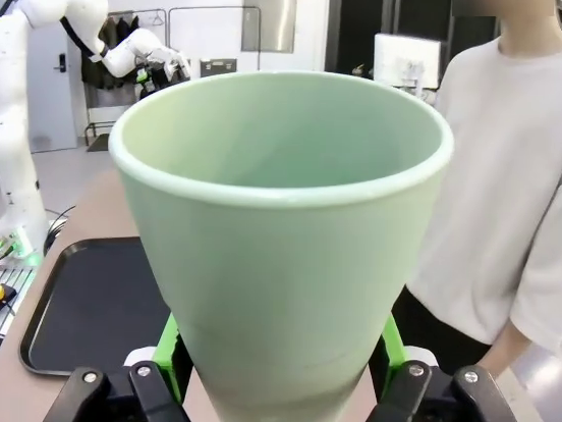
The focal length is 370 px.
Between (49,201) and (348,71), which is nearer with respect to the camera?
(49,201)

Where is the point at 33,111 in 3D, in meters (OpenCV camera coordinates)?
(-2.823, -1.145, 3.429)

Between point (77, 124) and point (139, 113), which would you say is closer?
point (139, 113)

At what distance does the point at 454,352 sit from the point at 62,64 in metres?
4.213

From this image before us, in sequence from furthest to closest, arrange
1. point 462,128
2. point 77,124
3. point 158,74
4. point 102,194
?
1. point 77,124
2. point 158,74
3. point 102,194
4. point 462,128

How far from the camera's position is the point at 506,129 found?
485 millimetres

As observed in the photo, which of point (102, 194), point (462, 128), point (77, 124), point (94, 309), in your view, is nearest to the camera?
point (94, 309)

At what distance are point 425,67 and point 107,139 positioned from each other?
3.520 m

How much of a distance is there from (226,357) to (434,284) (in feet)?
1.991

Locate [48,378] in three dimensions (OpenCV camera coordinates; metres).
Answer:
(-0.319, 0.230, 0.397)

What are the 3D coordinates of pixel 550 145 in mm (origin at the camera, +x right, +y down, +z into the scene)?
(390, -96, 427)

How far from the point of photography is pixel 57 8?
677 millimetres

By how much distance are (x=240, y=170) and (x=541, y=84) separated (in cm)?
53.7

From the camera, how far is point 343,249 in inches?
2.39

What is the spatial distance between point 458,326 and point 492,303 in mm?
74

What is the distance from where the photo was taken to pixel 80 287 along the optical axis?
1.853 feet

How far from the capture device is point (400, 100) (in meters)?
0.094

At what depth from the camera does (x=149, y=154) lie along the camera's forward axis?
9.2 centimetres

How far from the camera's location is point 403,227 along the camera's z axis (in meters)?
0.064

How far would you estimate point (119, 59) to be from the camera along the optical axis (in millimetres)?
1002

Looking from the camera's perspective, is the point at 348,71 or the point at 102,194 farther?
the point at 348,71

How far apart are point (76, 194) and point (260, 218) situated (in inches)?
125.69

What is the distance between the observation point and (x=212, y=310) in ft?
0.242
